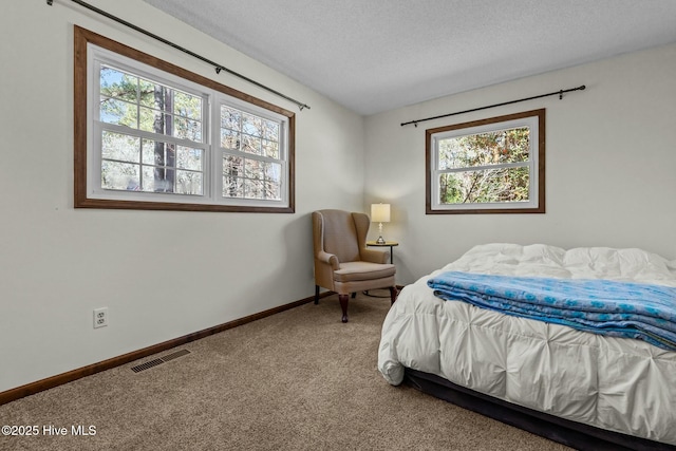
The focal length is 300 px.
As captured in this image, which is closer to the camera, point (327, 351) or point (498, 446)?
point (498, 446)

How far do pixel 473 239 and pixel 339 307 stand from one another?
1.82 m

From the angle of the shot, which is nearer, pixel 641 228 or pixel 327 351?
pixel 327 351

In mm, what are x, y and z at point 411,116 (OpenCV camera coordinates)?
(1008, -1494, 4129)

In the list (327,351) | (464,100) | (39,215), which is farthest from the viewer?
(464,100)

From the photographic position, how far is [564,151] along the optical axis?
3.14 meters

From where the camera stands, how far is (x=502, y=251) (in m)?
2.85

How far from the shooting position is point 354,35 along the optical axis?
256cm

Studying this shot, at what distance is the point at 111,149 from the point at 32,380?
1470 mm

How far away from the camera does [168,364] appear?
2049mm

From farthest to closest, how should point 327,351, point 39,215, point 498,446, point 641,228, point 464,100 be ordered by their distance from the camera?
1. point 464,100
2. point 641,228
3. point 327,351
4. point 39,215
5. point 498,446

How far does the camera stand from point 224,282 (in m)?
2.71

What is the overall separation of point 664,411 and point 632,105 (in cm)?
299

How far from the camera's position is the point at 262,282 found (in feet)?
10.0

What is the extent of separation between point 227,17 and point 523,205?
11.2 ft

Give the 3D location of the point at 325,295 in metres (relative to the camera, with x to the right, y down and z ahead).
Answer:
(-0.15, 0.89, 3.83)

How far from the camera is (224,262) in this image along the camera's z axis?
271 centimetres

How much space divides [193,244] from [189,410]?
4.27 feet

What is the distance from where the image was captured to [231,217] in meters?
2.79

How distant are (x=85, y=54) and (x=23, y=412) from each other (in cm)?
206

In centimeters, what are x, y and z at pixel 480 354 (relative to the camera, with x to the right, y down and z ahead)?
(68, 62, 144)

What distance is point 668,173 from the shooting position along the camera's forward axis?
2.70 meters

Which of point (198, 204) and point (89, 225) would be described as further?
point (198, 204)
